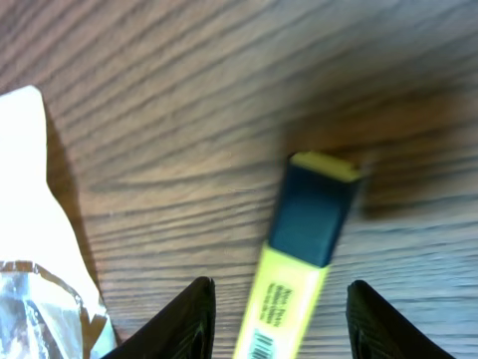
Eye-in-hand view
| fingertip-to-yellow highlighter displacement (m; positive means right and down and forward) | (0.011, -0.027, 0.016) |
